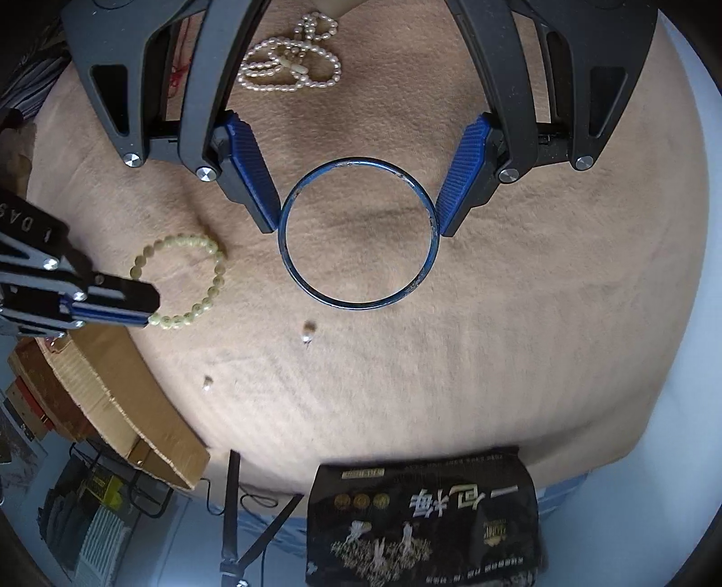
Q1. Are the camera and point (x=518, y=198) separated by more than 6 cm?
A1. yes

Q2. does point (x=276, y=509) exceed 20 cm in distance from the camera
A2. yes

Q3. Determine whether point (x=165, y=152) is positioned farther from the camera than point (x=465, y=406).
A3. no

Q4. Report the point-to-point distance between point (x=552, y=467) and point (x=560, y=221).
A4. 35.0 cm

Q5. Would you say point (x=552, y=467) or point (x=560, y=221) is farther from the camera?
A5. point (x=552, y=467)

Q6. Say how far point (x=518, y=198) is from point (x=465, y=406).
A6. 16.5 cm

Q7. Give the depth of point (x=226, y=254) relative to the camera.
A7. 15.8 cm

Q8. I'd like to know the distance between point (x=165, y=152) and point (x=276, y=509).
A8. 55.0 cm

